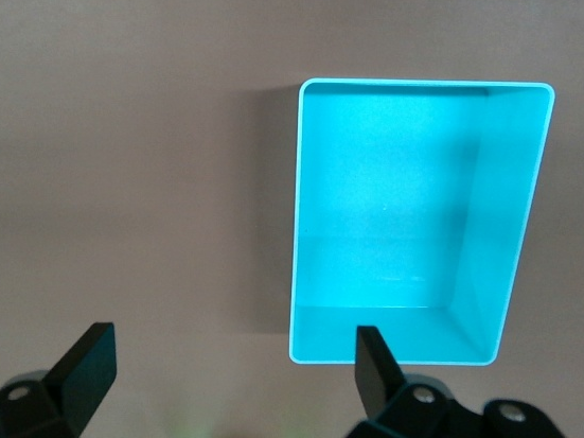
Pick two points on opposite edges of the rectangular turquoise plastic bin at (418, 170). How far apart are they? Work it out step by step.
True span ≈ 25.1 cm
Edges: (295, 218), (525, 227)
Span in the image = √((525 − 295)² + (227 − 218)²) = 230 px
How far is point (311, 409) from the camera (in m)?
0.61
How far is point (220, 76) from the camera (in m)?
0.47
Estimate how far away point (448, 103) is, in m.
0.48
